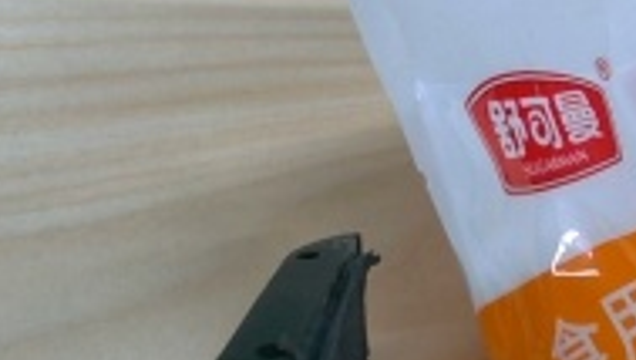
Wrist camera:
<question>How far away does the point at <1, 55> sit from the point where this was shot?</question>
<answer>Around 0.141 m.</answer>
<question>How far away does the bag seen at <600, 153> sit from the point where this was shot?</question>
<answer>Around 0.136 m.</answer>
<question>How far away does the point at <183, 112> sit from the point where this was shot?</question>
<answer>Around 0.147 m.</answer>
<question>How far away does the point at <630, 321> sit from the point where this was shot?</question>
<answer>Around 0.118 m.</answer>
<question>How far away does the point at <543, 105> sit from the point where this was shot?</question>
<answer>Around 0.134 m.</answer>
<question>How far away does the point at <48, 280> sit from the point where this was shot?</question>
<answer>Around 0.119 m.</answer>
